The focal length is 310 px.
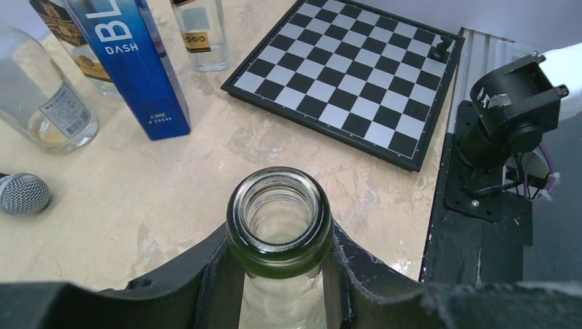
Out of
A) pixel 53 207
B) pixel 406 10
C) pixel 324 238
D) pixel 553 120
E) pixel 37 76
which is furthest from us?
pixel 406 10

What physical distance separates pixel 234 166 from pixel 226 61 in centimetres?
19.9

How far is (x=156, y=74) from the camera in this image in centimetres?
36.4

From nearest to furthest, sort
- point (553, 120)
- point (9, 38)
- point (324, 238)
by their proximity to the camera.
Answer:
point (324, 238)
point (553, 120)
point (9, 38)

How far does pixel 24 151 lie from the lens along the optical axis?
44.5cm

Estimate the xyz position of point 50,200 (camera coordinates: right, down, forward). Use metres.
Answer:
(-0.308, 0.046, 0.407)

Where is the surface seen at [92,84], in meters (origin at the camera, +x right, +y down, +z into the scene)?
(-0.320, -0.128, 0.513)

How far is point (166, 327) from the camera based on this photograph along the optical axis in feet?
0.195

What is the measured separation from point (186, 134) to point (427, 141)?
0.347 meters

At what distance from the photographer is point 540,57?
1.060 ft

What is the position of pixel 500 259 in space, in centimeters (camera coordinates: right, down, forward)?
(25.2, 11.4, 36.4)

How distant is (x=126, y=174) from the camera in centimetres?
42.8

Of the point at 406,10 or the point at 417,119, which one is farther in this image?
the point at 406,10

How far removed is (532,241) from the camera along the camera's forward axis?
0.376 m

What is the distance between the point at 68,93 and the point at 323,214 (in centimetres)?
42.6

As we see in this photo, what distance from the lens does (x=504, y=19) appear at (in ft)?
1.812

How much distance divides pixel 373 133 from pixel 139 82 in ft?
1.004

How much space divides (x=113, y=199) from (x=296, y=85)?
11.93 inches

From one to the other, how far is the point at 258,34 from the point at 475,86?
383 millimetres

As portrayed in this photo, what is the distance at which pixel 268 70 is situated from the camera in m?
0.506

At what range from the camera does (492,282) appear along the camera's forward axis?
0.350m

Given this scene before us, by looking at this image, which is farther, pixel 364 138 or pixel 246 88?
pixel 246 88

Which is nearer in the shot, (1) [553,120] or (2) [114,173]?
(1) [553,120]
